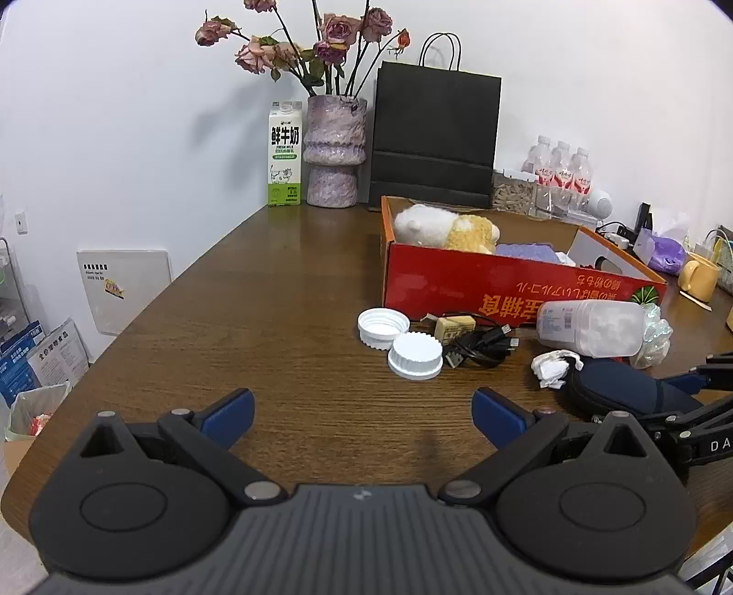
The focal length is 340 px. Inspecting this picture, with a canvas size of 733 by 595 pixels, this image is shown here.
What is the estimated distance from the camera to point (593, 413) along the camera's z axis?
7.59 inches

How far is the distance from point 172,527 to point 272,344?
0.226 m

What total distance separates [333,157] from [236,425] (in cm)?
62.0

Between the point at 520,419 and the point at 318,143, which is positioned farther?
the point at 318,143

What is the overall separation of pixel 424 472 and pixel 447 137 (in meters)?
0.642

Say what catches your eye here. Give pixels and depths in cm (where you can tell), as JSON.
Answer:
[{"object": "case", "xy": [628, 389], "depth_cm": 18.8}, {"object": "flower vase", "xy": [335, 151], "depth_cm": 63.4}, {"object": "black paper bag", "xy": [433, 137], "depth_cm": 62.5}, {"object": "black cable", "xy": [481, 348]}, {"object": "milk carton", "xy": [284, 156], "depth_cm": 66.2}]

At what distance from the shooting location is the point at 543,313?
26.9 cm

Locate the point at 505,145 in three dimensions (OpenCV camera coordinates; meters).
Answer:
(0.345, -0.393, 0.715)

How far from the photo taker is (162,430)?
7.9 centimetres

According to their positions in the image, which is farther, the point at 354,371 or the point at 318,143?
the point at 318,143

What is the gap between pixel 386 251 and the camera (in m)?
0.276

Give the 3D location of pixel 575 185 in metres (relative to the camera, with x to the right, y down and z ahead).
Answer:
(0.529, -0.303, 0.698)

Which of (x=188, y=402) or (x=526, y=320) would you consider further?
(x=526, y=320)

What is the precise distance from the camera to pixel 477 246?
33.8 cm

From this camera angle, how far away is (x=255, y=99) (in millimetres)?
685

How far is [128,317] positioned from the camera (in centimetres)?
97.4

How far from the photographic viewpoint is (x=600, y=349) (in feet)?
0.694

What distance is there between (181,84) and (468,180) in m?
0.756
